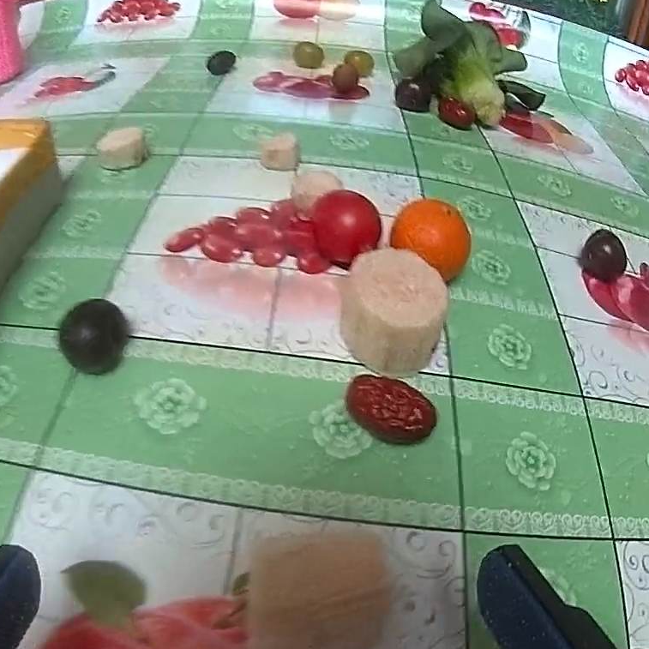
Is the dark round fruit at (92, 333) the wrong answer to 'which is more to the left in this image, the dark round fruit at (92, 333) or the red date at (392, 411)?'
no
If the red date and the dark round fruit at (92, 333) were packed into a tray keeping their left-to-right order from the photo, which end would the dark round fruit at (92, 333) go in, left or right?
left
If this photo were flipped upside down, would the pale sugarcane chunk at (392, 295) appear below the red date?
yes
